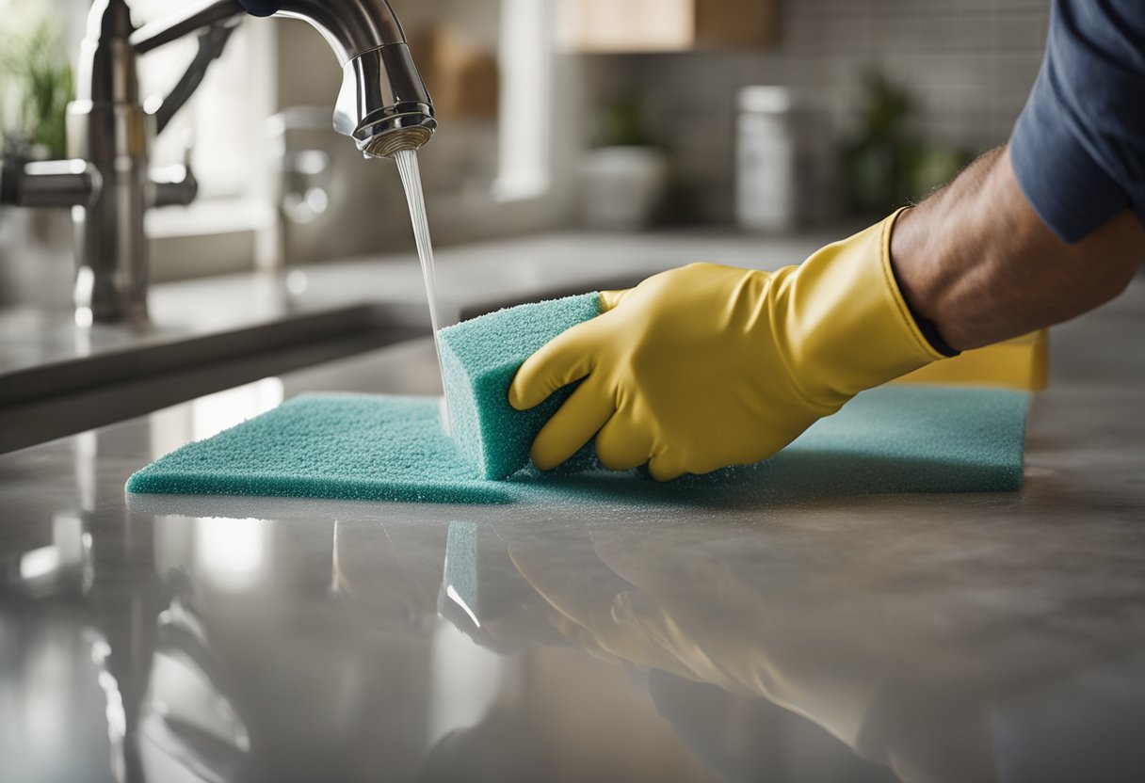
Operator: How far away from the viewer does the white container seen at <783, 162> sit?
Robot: 242.5cm.
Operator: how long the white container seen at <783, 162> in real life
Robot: 17.3cm.
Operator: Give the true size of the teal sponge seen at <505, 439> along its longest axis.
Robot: 43.2cm.
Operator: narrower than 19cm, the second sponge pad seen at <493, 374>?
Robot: Yes.
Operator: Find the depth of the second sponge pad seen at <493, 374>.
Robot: 93.6cm.
